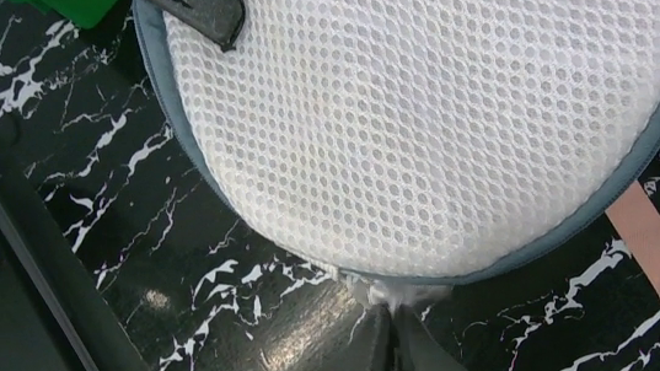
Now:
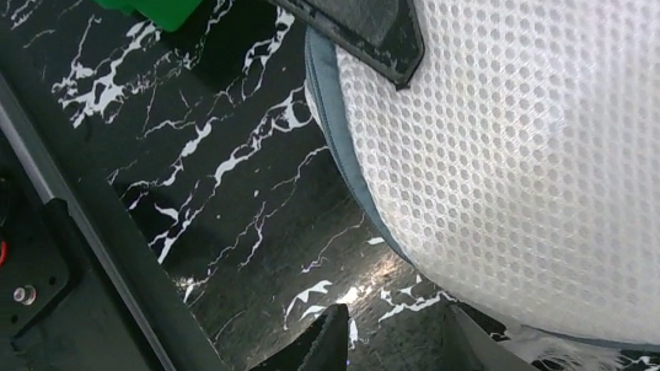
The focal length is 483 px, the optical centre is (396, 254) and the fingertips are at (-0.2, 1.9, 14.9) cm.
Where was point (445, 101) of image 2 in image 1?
[264, 58]
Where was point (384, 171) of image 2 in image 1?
[209, 127]
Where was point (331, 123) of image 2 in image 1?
[160, 83]
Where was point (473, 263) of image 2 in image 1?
[290, 210]
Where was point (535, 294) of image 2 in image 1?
[343, 234]
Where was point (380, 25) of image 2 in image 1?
out of view
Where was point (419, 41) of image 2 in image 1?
[236, 1]
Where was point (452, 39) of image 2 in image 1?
out of view
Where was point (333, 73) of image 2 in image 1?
[160, 35]
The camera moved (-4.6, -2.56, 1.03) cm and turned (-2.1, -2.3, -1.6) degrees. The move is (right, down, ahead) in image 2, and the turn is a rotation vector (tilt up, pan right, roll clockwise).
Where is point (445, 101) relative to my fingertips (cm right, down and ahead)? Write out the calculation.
Same point in image 1: (264, 58)
Lens distortion: small
Without the rotation = (264, 58) rotated by (2.1, 2.3, 1.6) degrees = (288, 36)
Parallax in x = 288 − 445 = -157 px
Pixels from centre = 288 − 396 = -108 px
Depth = (focal length × move right − pixels from centre × move ahead) / parallax = (483 × (-4.6) − (-108) × 1.03) / (-157) = (-2221.8 − (-111.24)) / (-157) = -2110.56 / (-157) = 13.4 cm
Right of the camera = (x − centre x) × depth / focal length = (445 − 396) × 13.4 / 483 = 1.4 cm
Down from the camera = (y − centre y) × depth / focal length = (101 − 254) × 13.4 / 483 = -4.2 cm
Offset = (right, down, depth) − fingertips = (1.4, -4.2, 13.4) − (-0.2, 1.9, 14.9) = (1.6, -6.1, -1.5) cm
If I closed now, would that point be between the fingertips? no
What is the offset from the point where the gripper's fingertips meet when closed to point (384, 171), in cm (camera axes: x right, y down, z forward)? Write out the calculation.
Same point in image 1: (209, 127)
Lens distortion: small
Without the rotation = (209, 127) rotated by (2.1, 2.3, 1.6) degrees = (233, 105)
Parallax in x = 233 − 384 = -151 px
Pixels from centre = 233 − 396 = -163 px
Depth = (focal length × move right − pixels from centre × move ahead) / parallax = (483 × (-4.6) − (-163) × 1.03) / (-151) = (-2221.8 − (-167.89)) / (-151) = -2053.91 / (-151) = 13.6 cm
Right of the camera = (x − centre x) × depth / focal length = (384 − 396) × 13.6 / 483 = -0.3 cm
Down from the camera = (y − centre y) × depth / focal length = (171 − 254) × 13.6 / 483 = -2.3 cm
Offset = (right, down, depth) − fingertips = (-0.3, -2.3, 13.6) − (-0.2, 1.9, 14.9) = (-0.1, -4.2, -1.3) cm
If I closed now, would that point be between the fingertips? no
